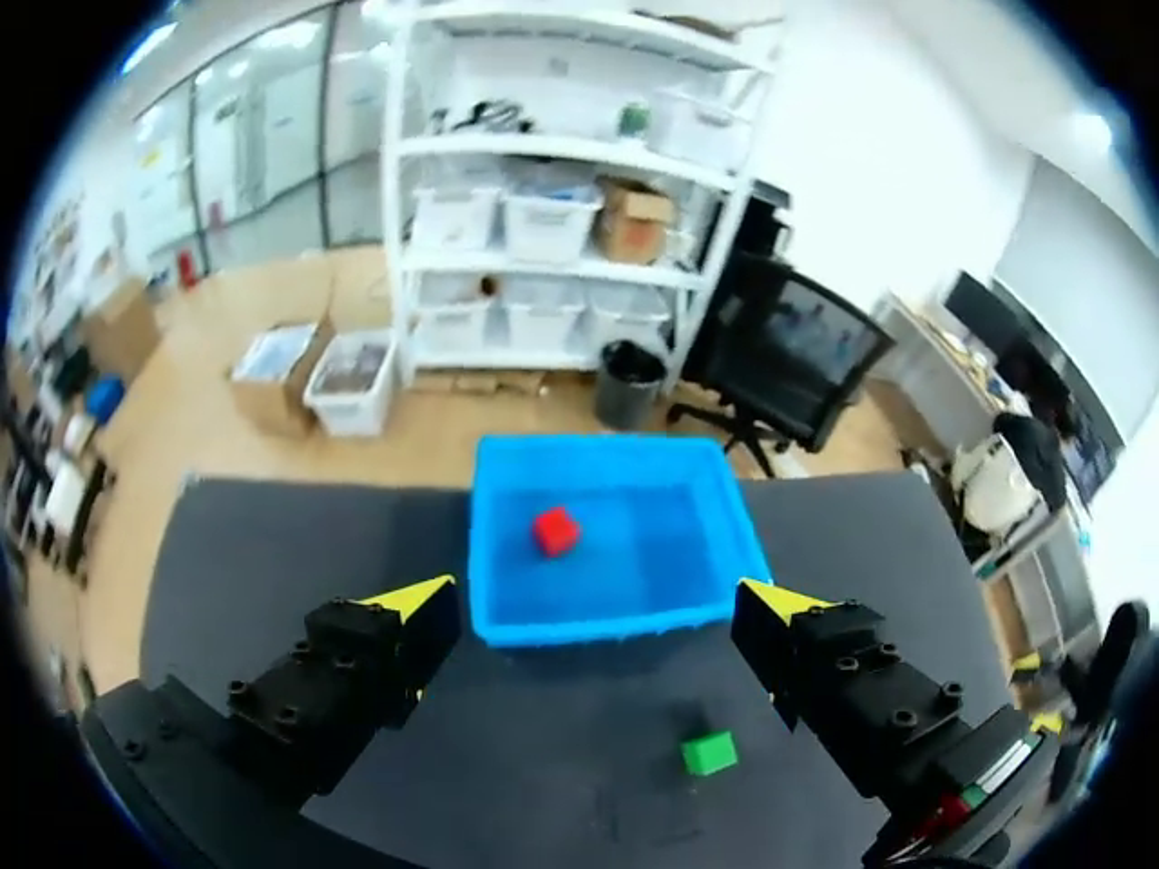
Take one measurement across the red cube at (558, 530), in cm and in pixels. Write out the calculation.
Physical size: about 3.7 cm
Opposite edges: (536, 541), (575, 522)
Apparent size = sqrt((575 - 536)^2 + (541 - 522)^2) = 43 px
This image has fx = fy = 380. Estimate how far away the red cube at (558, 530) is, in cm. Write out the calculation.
Distance = focal length * physical size / apparent size = 380 * 3.7 / 43 = 32.7 cm
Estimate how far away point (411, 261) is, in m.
1.061
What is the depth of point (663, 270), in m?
1.239
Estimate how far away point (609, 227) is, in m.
1.147
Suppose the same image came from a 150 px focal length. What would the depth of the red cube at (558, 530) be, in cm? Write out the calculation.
Distance = focal length * physical size / apparent size = 150 * 3.7 / 43 = 12.9 cm
